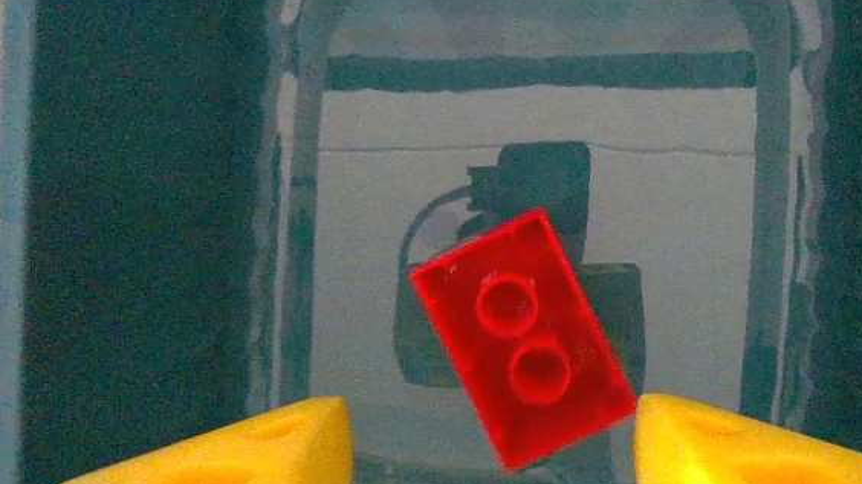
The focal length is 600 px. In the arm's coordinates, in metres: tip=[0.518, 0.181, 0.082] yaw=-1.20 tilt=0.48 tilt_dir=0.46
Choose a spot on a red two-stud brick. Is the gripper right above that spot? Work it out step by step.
Red two-stud brick: pixel (514, 321)
Going straight down, the gripper lands at: (498, 368)
Error right in the picture ~ 0.004 m
Error up in the picture ~ 0.010 m
Picture right, in the arm's axes = (cos(yaw), sin(yaw)) = (cos(-1.20), sin(-1.20)) = (0.362, -0.932)
Picture up, in the arm's axes = (-sin(yaw), cos(yaw)) = (0.932, 0.362)
Move = error right * picture right + error up * picture up = 0.004 * (0.362, -0.932) + 0.010 * (0.932, 0.362) = (0.011, 0.000) m
New position = tip + move = (0.518, 0.181) + (0.011, 0.000) = (0.529, 0.181) m
Length of the move = sqrt(0.011**2 + 0.000**2) = 0.011 m
Lined up (within 0.02 m)? 0.011 < 0.02, so yes
